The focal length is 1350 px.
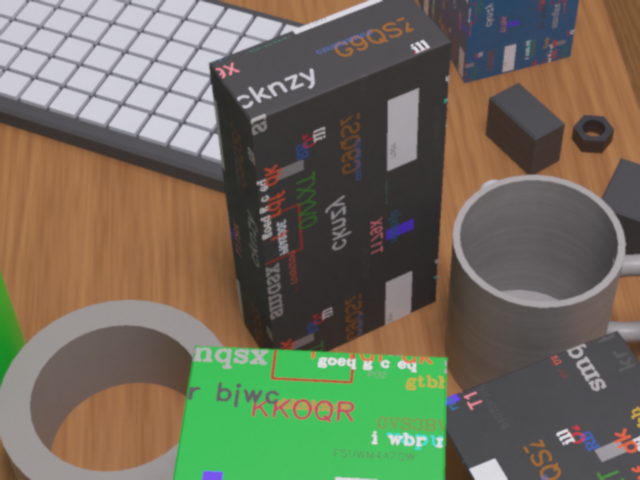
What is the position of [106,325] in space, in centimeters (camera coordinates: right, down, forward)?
(-9.8, 3.9, 61.9)

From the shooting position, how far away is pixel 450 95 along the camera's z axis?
77.4 cm

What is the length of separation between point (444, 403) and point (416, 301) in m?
0.225

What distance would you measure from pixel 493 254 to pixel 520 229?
2.0 cm

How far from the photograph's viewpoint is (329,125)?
54.4 cm

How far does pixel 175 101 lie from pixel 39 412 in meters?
0.216

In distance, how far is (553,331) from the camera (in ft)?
1.915

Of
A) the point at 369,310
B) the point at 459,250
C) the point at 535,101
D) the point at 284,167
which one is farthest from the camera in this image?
the point at 535,101

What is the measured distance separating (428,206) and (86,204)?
20.8 centimetres

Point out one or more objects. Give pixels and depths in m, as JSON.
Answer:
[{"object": "block", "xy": [524, 129], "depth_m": 0.713}]

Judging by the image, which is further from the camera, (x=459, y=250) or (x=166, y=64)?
(x=166, y=64)

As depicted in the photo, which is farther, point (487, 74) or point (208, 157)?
point (487, 74)

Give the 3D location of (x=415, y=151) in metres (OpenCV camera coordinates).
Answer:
(0.041, -0.038, 0.584)

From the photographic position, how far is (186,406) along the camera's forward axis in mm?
449

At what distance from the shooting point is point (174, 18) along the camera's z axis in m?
0.797

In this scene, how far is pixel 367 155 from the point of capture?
0.569m

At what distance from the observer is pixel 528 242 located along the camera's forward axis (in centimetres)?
65.0

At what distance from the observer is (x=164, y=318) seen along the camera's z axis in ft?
2.035
